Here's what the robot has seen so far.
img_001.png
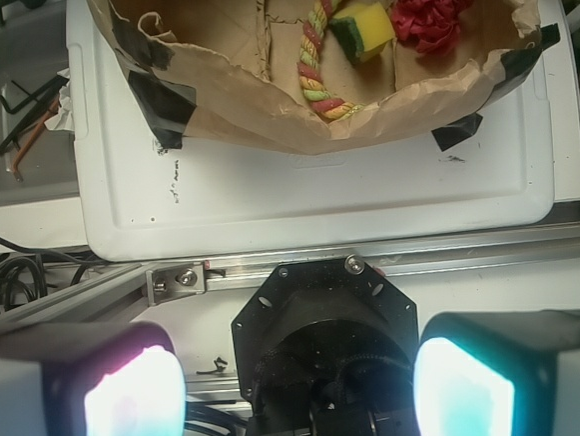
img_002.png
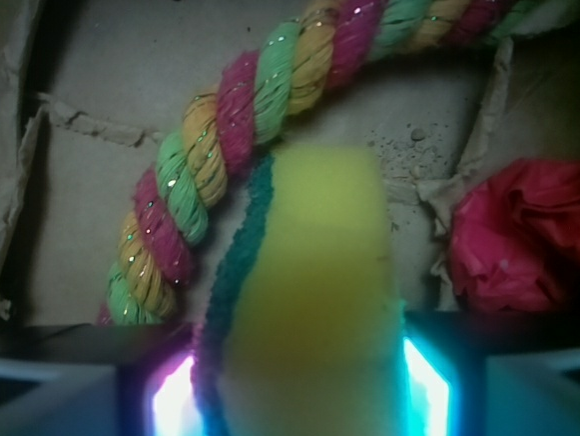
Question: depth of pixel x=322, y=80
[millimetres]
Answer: 71 mm

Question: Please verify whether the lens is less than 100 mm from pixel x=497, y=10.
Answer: yes

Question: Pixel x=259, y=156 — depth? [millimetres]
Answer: 77 mm

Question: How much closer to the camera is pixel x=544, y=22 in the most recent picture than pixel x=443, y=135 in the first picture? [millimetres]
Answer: 205 mm

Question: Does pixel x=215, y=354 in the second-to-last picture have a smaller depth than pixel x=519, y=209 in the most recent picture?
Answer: no

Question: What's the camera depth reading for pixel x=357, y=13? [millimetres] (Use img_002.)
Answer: 65 mm

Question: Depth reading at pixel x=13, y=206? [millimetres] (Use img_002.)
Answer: 76 mm

